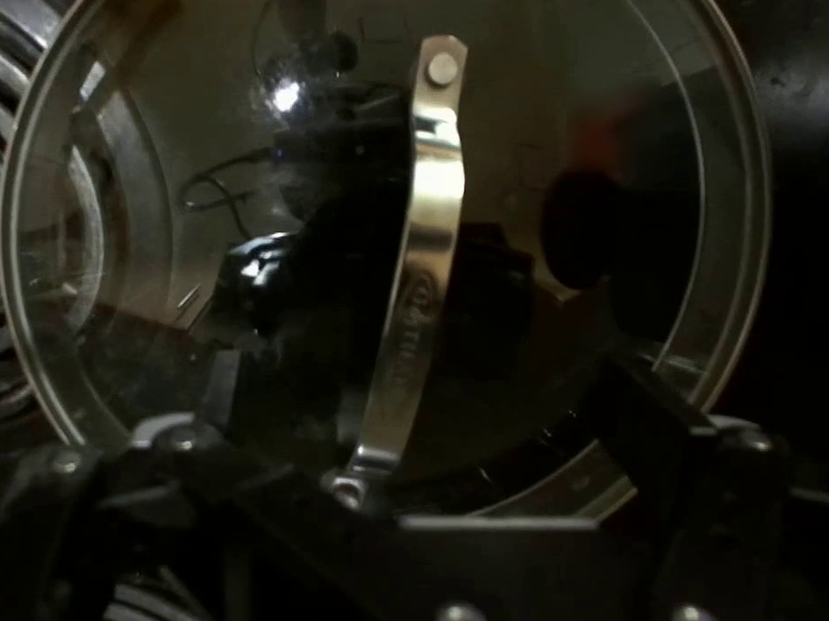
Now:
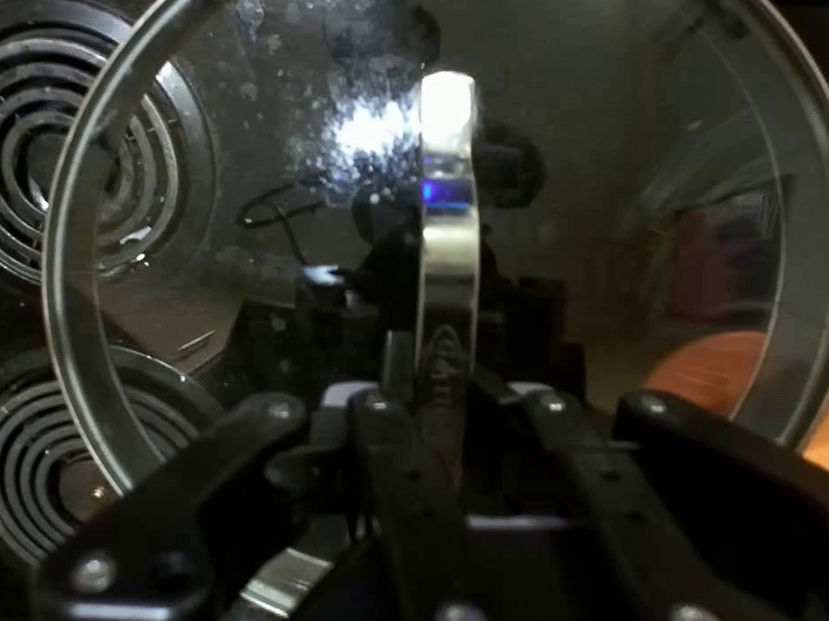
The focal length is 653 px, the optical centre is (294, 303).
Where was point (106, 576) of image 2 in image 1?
on the gripper
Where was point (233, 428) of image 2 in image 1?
on the gripper
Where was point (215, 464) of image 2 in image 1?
on the gripper
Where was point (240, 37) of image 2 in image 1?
out of view
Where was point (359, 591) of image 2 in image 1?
on the gripper
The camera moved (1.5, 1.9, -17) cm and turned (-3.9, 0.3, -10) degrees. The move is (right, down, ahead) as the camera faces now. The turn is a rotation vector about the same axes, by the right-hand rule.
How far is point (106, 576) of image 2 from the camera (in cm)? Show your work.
Match in image 1: it moves with the camera, so can't triangulate
Depth by eye ≈ 8.3 cm
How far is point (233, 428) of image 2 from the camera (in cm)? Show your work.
Match in image 1: it moves with the camera, so can't triangulate
Depth by eye ≈ 11.7 cm
